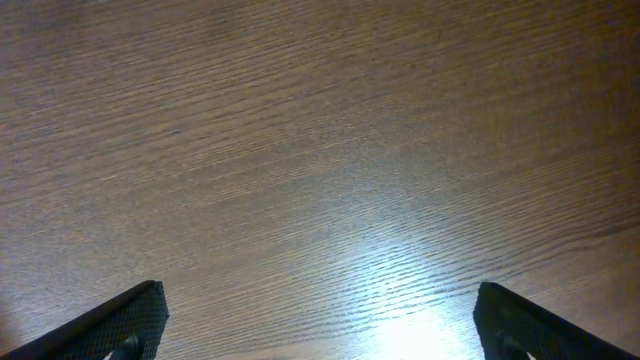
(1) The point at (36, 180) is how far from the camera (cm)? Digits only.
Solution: 19.4
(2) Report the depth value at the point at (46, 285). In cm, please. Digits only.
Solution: 20.8
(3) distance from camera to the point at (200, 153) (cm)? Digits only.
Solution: 20.6
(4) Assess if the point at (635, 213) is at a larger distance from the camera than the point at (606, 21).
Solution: Yes.
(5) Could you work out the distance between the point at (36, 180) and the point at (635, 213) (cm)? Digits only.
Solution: 44.7
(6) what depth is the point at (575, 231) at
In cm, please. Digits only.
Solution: 26.7
